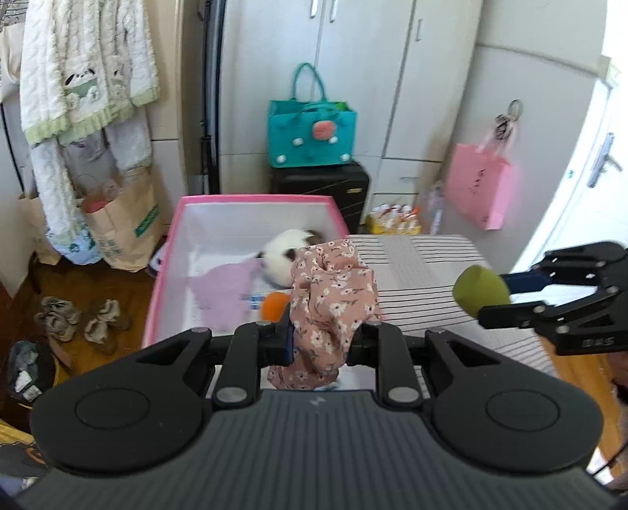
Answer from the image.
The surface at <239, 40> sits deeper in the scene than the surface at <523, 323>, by 64.1 cm.
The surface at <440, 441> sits 4.2 cm from the camera.
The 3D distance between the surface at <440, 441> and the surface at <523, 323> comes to 16.2 cm.
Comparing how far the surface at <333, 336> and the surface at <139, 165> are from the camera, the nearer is the surface at <333, 336>.
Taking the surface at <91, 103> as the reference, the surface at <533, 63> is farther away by 12.2 cm.
